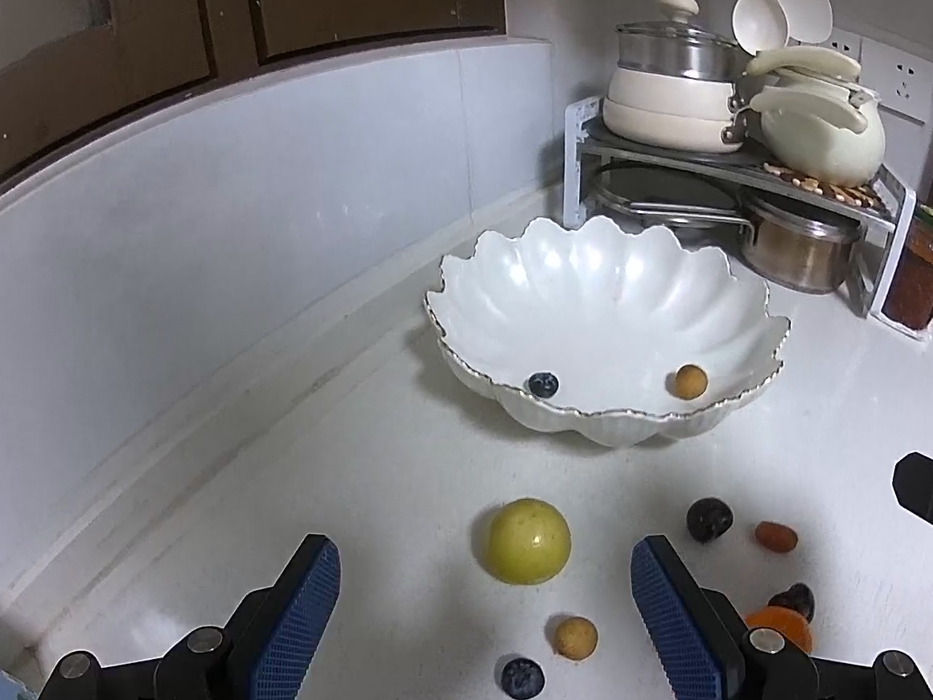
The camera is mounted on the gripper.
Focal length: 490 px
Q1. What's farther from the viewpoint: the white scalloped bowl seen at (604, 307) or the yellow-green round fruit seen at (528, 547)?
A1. The white scalloped bowl.

